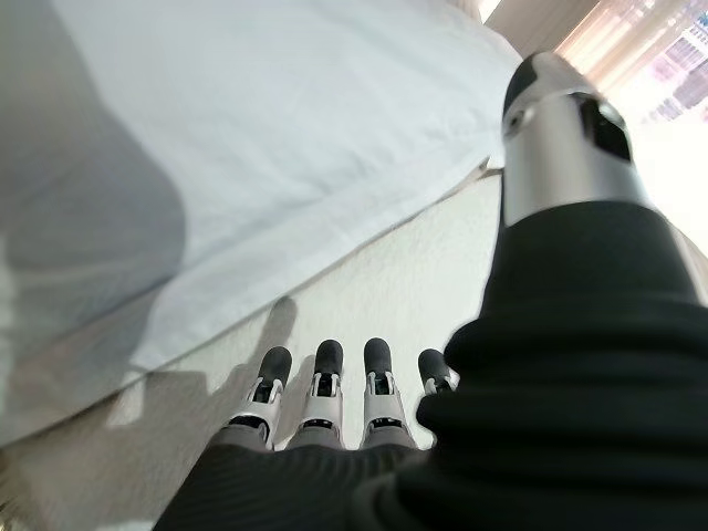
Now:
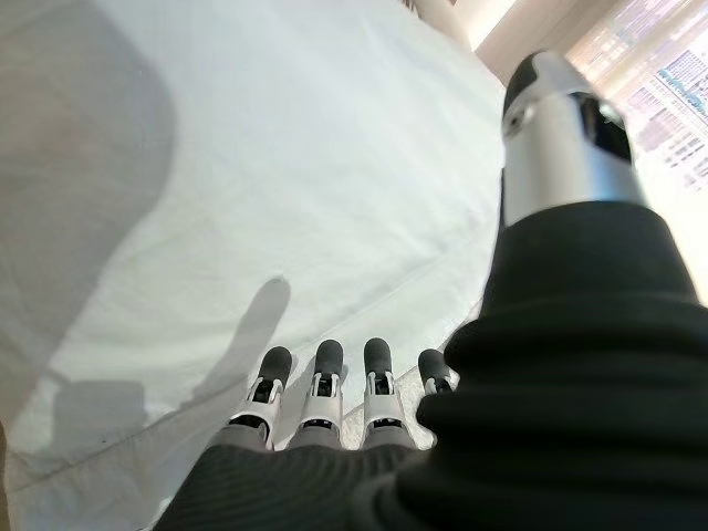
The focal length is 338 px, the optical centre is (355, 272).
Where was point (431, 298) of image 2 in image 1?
[318, 250]
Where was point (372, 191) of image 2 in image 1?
[265, 161]
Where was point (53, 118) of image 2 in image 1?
out of view
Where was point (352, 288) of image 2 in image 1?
[238, 241]
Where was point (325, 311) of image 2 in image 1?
[212, 260]
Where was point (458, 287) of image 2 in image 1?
[348, 241]
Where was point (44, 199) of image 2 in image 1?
out of view
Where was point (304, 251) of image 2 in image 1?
[196, 212]
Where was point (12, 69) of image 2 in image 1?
out of view
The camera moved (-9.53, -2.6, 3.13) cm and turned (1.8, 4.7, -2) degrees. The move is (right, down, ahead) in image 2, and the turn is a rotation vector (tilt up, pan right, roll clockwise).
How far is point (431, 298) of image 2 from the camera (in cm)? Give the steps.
In image 1: (318, 250)
Lens distortion: small
With the camera's turn undone = (318, 250) rotated by (-1.8, -4.7, 2) degrees = (290, 259)
Shift in x = 290 - 431 = -141 px
Pixels from centre = 290 - 355 = -65 px
Depth = (focal length * move right - pixels from centre * move ahead) / shift = (338 * (-9.53) - (-65) * 3.13) / (-141) = (-3221.14 - (-203.45)) / (-141) = -3017.69 / (-141) = 21.4 cm
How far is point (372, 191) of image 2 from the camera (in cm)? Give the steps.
In image 1: (265, 161)
Lens distortion: small
With the camera's turn undone = (265, 161) rotated by (-1.8, -4.7, 2) degrees = (240, 166)
Shift in x = 240 - 372 = -132 px
Pixels from centre = 240 - 355 = -115 px
Depth = (focal length * move right - pixels from centre * move ahead) / shift = (338 * (-9.53) - (-115) * 3.13) / (-132) = (-3221.14 - (-359.95)) / (-132) = -2861.19 / (-132) = 21.7 cm
